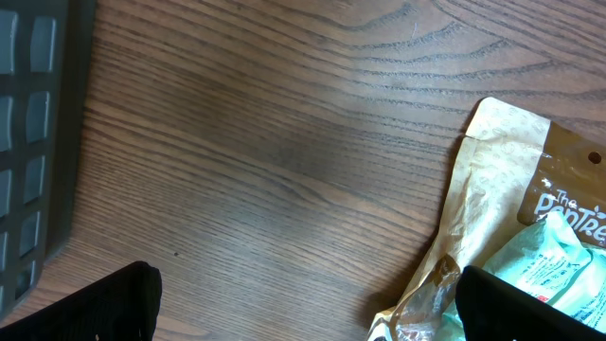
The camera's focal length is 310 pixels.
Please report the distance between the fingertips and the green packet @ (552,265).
approximately 14.5 cm
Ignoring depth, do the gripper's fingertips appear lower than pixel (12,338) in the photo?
no
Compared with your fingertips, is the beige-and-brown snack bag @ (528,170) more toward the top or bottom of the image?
top
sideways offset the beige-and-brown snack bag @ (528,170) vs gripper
13.9 cm to the right
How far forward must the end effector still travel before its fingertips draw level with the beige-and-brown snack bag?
approximately 9.8 cm
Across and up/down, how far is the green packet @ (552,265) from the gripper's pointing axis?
13.0 cm to the right and 4.2 cm down
